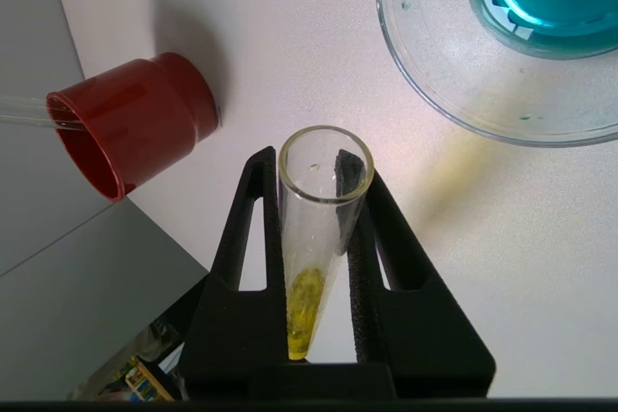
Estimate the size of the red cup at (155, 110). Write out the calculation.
True span ≈ 11.5 cm
Edge pixels: (69, 154), (206, 85)
Apparent span = sqrt((206 - 69)^2 + (154 - 85)^2) = 153 px
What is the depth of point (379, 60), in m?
0.192
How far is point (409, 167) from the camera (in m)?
0.213
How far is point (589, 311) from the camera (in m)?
0.185
